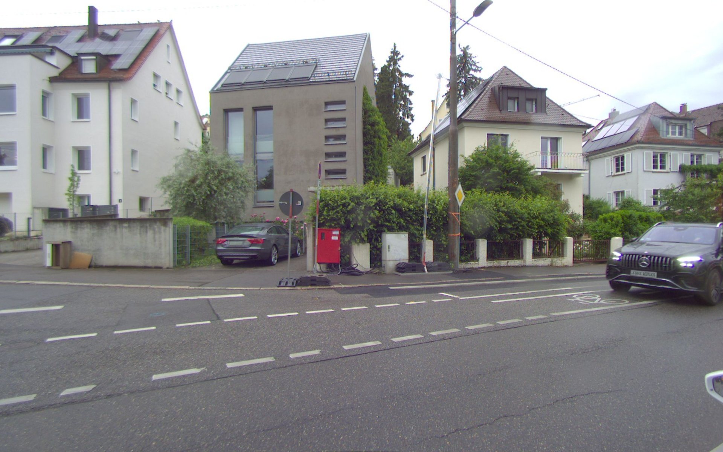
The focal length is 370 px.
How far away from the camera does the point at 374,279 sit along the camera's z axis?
966 cm

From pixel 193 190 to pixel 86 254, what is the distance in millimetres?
4225

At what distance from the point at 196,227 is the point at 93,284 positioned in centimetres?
520

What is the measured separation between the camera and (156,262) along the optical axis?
1156 centimetres

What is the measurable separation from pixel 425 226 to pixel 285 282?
19.2ft

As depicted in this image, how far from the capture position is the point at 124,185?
72.6ft

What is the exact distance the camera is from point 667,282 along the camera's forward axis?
8.52 m

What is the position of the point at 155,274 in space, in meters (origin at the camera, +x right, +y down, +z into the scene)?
(-5.47, 1.15, 9.70)

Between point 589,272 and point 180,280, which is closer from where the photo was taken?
point 180,280

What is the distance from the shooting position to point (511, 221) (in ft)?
47.6

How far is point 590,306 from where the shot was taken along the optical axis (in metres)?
7.16

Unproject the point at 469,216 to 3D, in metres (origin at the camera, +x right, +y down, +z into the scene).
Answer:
(3.86, -0.45, 13.57)

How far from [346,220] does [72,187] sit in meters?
17.1

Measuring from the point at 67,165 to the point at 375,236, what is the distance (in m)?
21.1

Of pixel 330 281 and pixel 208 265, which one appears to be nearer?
pixel 330 281

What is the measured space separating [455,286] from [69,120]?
968 inches

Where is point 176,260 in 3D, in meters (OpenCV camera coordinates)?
(-6.42, 1.03, 12.65)

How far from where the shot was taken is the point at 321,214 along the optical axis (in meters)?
11.4

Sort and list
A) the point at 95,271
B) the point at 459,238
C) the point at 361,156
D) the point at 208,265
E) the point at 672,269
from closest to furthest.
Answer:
1. the point at 672,269
2. the point at 95,271
3. the point at 208,265
4. the point at 459,238
5. the point at 361,156

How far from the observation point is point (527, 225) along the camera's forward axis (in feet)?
47.5

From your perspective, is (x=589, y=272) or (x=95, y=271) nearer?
(x=95, y=271)

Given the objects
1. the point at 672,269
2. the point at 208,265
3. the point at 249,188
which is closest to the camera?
the point at 672,269

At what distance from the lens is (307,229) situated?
11.2m
